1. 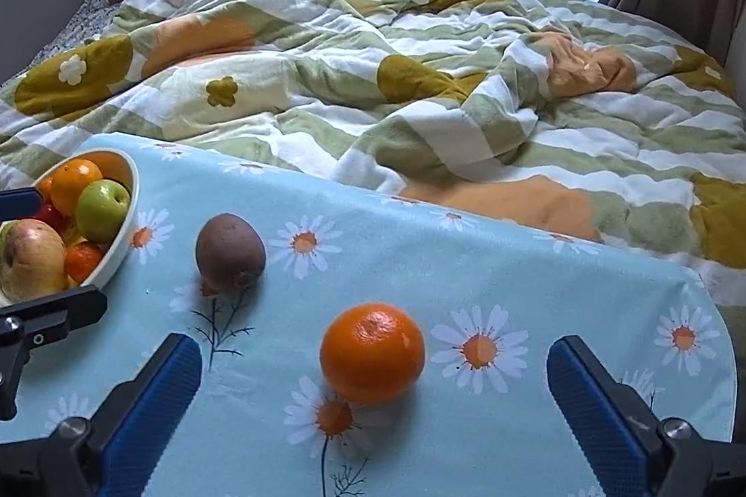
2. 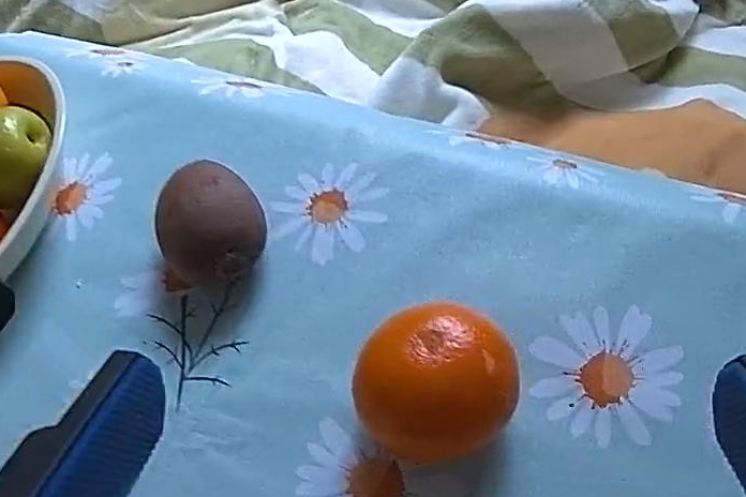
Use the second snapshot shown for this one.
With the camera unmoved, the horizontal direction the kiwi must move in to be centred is right.
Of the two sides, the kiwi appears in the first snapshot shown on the left.
